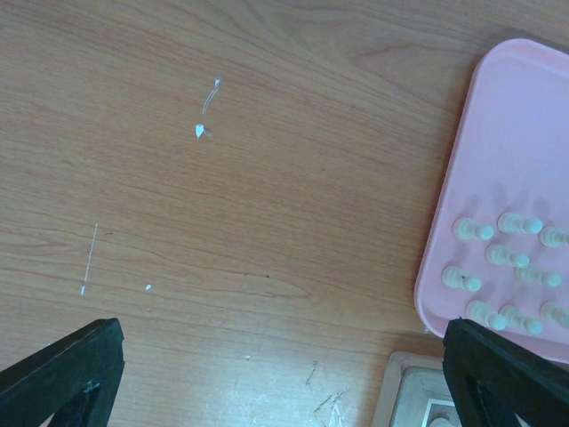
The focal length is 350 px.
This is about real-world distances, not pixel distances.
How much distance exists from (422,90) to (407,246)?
0.11 m

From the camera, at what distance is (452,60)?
24.8 cm

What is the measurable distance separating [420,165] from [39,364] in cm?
24.5

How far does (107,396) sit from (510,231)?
275 mm

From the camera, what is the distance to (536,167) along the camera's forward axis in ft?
0.86

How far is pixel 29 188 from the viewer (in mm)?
210

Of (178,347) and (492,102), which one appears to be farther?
(492,102)

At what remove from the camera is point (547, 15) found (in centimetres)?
25.6

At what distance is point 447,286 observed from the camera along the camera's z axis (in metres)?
0.26

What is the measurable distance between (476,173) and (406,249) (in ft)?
0.25

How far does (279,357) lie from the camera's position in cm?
24.4

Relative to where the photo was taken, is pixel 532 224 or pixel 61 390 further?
pixel 532 224

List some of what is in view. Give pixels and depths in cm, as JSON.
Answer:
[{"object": "pink tray", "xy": [507, 124], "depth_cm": 25.6}]

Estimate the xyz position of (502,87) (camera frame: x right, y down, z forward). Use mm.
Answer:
(163, -94, 252)

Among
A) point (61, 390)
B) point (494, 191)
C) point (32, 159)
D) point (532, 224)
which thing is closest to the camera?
point (61, 390)

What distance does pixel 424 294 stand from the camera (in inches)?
10.09

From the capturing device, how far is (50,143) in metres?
0.21

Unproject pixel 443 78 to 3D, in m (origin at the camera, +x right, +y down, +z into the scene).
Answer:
(0.116, -0.098, 0.248)
